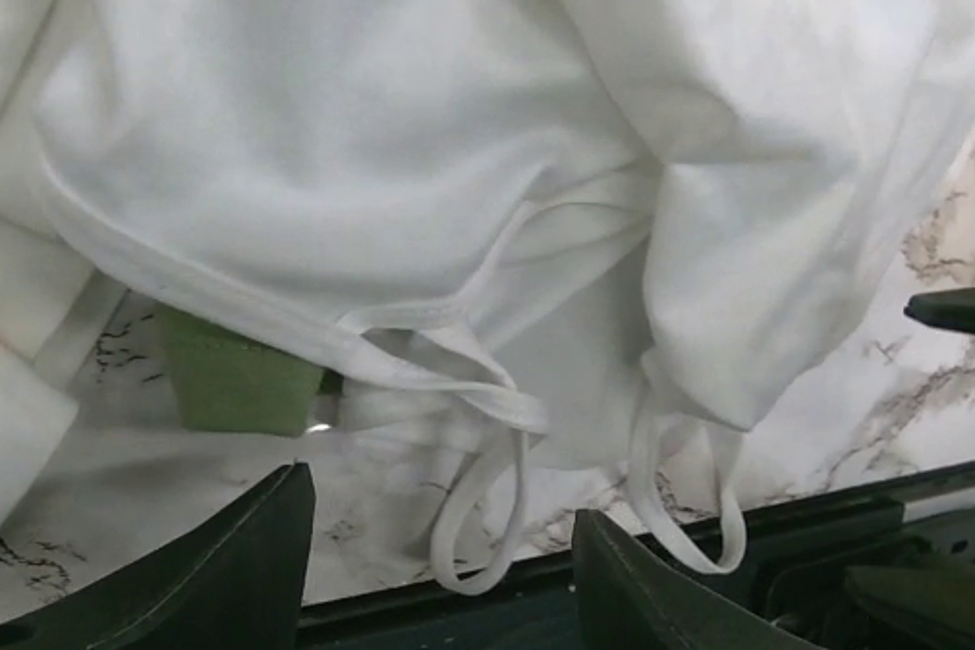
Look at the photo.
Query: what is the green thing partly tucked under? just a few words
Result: under the white fabric
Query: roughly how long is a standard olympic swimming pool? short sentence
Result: an olympic swimming pool is 50 metres long.
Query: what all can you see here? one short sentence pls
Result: there's white fabric with thin straps, a green piece of something, a marble-patterned surface and some dark pointed gripper fingers.
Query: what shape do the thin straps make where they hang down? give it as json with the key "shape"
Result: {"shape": "loop"}
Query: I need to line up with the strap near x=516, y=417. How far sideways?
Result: 1.7 cm to the right
